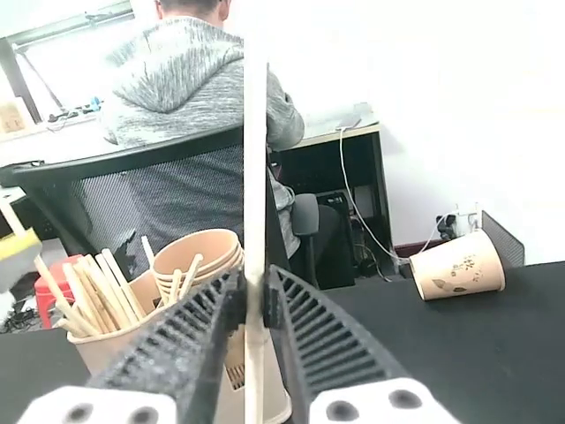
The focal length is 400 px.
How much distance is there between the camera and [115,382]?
0.269 ft

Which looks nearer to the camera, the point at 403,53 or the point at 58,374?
the point at 58,374

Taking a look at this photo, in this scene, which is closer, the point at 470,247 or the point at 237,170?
the point at 470,247

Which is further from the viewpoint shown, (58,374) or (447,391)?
(58,374)

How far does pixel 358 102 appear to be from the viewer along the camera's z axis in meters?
1.783

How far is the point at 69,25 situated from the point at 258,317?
2422 mm

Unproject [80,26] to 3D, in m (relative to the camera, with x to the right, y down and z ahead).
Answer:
(-1.017, -0.939, 2.081)

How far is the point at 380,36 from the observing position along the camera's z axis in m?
1.653

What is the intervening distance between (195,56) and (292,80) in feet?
3.275

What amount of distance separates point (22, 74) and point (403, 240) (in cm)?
215.6

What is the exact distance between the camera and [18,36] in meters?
2.091

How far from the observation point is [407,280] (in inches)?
19.31

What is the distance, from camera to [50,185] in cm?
78.2

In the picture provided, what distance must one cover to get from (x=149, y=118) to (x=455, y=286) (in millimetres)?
678

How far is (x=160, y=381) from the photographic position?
82 millimetres

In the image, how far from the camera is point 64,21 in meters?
2.067

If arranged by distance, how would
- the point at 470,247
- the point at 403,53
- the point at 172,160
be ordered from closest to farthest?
1. the point at 470,247
2. the point at 172,160
3. the point at 403,53

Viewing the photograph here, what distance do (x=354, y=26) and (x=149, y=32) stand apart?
3.531ft

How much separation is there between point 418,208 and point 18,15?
221.1 cm

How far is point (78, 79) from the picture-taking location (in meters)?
2.176

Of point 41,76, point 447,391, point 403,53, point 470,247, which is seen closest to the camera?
point 447,391

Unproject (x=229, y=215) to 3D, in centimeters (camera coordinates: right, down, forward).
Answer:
(-9.9, 1.7, 83.2)

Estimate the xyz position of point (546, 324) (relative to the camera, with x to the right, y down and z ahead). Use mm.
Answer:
(248, 108, 371)
